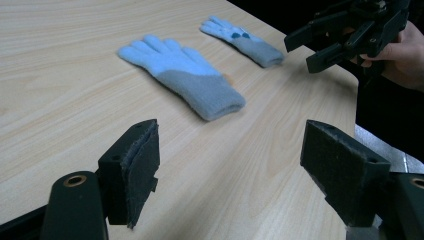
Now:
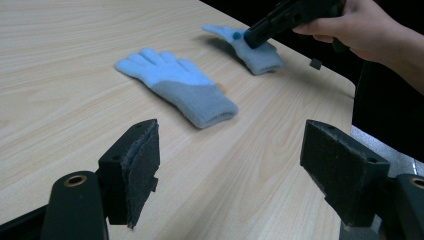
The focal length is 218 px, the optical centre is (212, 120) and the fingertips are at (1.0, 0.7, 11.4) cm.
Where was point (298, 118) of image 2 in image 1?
[303, 112]
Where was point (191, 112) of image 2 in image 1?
[198, 104]
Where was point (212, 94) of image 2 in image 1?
[219, 85]
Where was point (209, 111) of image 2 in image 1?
[217, 103]
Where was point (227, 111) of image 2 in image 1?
[235, 103]
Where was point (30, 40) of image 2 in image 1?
[27, 22]
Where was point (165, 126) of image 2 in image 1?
[171, 117]
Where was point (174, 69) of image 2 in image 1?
[179, 58]
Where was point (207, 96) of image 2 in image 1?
[214, 87]
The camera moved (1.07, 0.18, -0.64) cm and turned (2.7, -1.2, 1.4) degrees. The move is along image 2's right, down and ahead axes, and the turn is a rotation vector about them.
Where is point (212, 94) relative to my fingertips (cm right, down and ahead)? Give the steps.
In image 1: (219, 85)
Lens distortion: small
Without the rotation = (219, 85) rotated by (-2.7, 1.2, -1.4) degrees = (223, 95)
Disparity in x = 223 - 212 = 11 px
Pixels from centre = 223 - 212 = 11 px
Depth = (focal length · move right - pixels from centre · move ahead) / disparity = (218 · 1.07 - 11 · (-0.64)) / 11 = (233.26 - (-7.04)) / 11 = 240.3 / 11 = 21.8 cm
Right of the camera = (x - centre x) · depth / focal length = (212 - 212) · 21.8 / 218 = 0.0 cm
Down from the camera = (y - centre y) · depth / focal length = (94 - 120) · 21.8 / 218 = -2.6 cm
Offset = (right, down, depth) - fingertips = (0.0, -2.6, 21.8) - (1.0, 0.7, 11.4) = (-1.0, -3.3, 10.4) cm
Between the fingers? no
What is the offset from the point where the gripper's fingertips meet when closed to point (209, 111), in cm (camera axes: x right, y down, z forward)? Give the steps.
In image 1: (217, 103)
Lens distortion: small
Without the rotation = (217, 103) rotated by (-2.7, 1.2, -1.4) degrees = (221, 113)
Disparity in x = 221 - 209 = 12 px
Pixels from centre = 221 - 212 = 9 px
Depth = (focal length · move right - pixels from centre · move ahead) / disparity = (218 · 1.07 - 9 · (-0.64)) / 12 = (233.26 - (-5.76)) / 12 = 239.02 / 12 = 19.9 cm
Right of the camera = (x - centre x) · depth / focal length = (209 - 212) · 19.9 / 218 = -0.3 cm
Down from the camera = (y - centre y) · depth / focal length = (111 - 120) · 19.9 / 218 = -0.8 cm
Offset = (right, down, depth) - fingertips = (-0.3, -0.8, 19.9) - (1.0, 0.7, 11.4) = (-1.3, -1.5, 8.5) cm
Between the fingers? no
